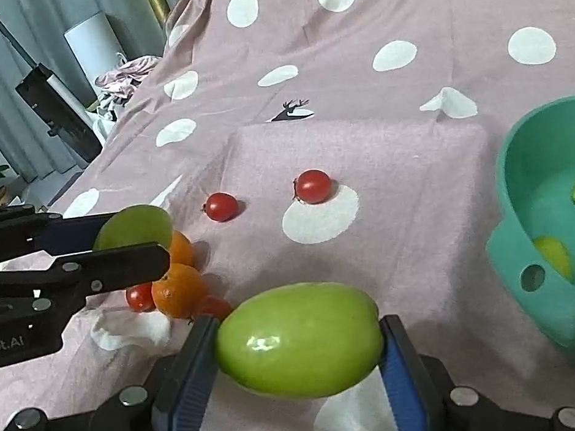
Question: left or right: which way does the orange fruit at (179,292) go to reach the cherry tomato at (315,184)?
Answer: right

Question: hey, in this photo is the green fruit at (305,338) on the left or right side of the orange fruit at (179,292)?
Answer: right

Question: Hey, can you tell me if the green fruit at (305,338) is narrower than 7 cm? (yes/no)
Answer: yes

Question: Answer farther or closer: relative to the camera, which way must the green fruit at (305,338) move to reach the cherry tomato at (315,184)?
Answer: farther

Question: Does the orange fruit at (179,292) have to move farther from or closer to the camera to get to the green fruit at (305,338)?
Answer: closer

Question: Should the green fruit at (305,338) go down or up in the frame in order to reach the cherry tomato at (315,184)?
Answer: up

